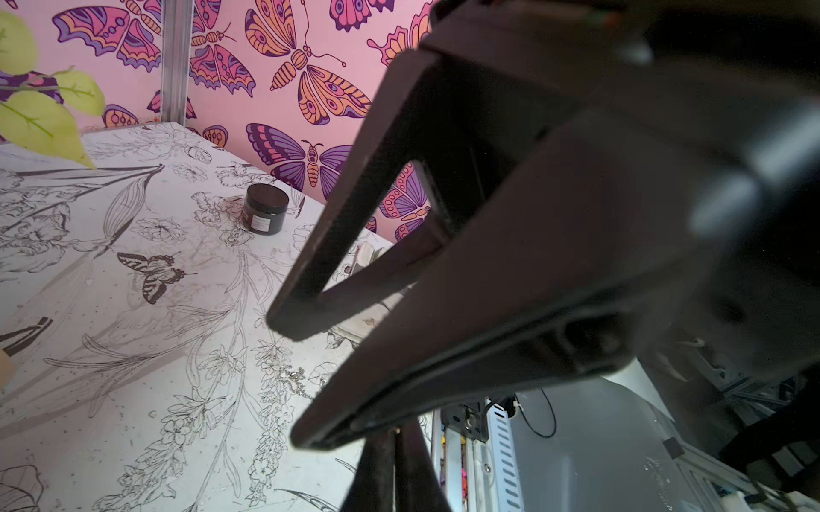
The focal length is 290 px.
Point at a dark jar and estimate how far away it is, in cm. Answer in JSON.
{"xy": [265, 208], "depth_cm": 48.5}
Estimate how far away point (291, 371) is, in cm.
35.3
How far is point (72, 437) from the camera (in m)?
0.23
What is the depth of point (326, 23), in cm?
55.6
